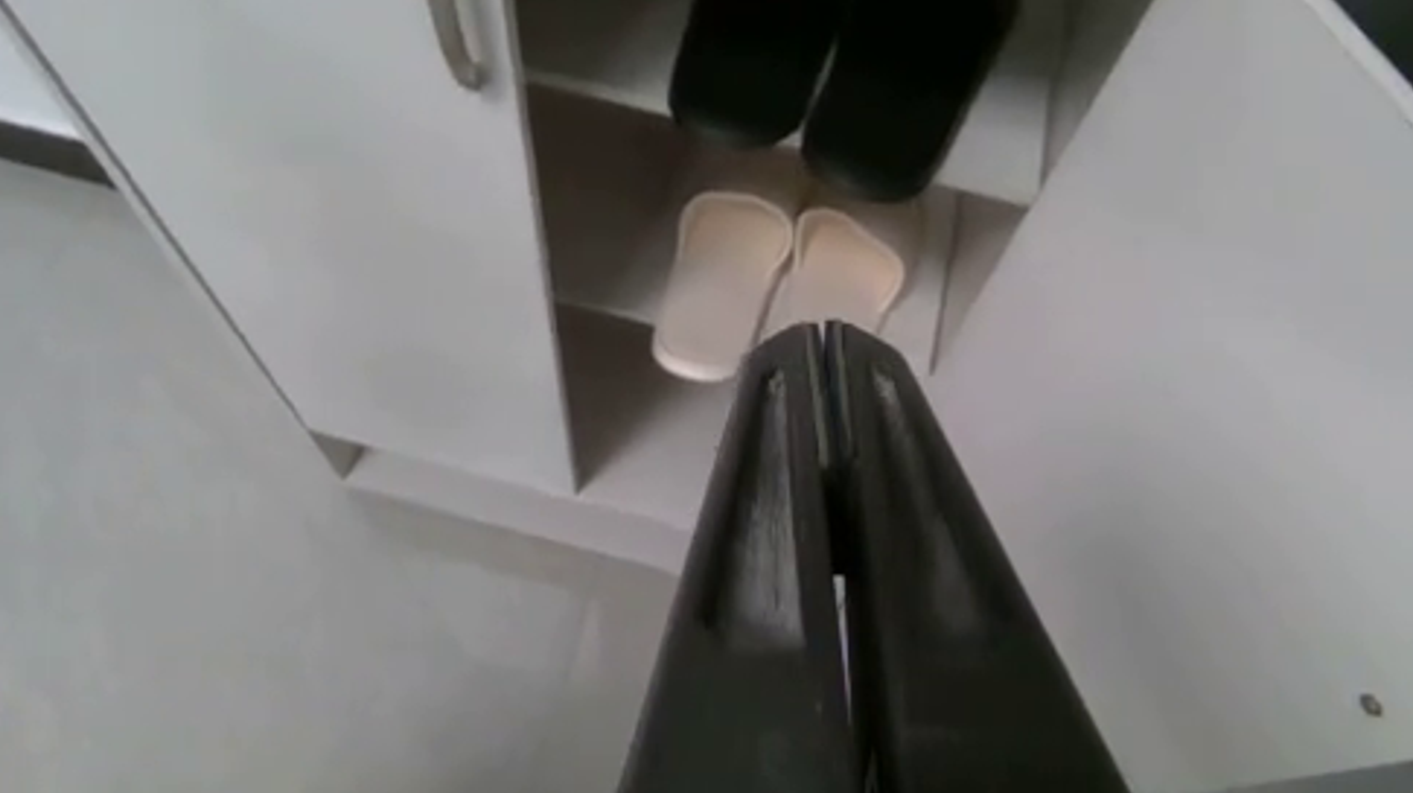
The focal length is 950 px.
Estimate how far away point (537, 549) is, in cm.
103.5
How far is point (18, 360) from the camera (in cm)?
110.1
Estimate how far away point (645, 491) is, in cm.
93.1
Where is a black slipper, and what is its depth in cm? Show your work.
Pixel: (925, 30)
Opposite edges: (846, 23), (978, 84)
Size in the image = √((978 - 846)² + (84 - 23)²) = 145 px
Actual size ≈ 8.1 cm
Distance from the camera = focal length × actual size / size in the image = 950 × 8.1 / 145 = 53.1 cm
